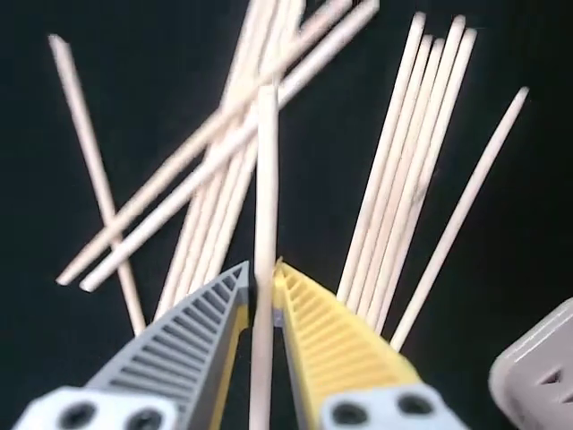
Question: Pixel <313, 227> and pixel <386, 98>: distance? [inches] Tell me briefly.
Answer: Roughly 2.8 inches in a straight line.

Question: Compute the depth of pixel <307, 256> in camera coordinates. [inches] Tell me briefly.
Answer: Around 7.9 inches.

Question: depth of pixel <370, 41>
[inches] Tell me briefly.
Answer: It's roughly 7.5 inches from the lens.

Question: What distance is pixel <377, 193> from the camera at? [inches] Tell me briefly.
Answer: 7.7 inches.

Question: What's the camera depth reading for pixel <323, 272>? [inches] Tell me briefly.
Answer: Roughly 7.9 inches.

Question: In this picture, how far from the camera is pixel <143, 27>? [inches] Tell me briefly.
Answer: That's 7.7 inches.

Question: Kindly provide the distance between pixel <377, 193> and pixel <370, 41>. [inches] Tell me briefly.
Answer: Just about 2.8 inches.

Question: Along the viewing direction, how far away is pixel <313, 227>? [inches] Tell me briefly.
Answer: The camera is 7.9 inches from pixel <313, 227>.

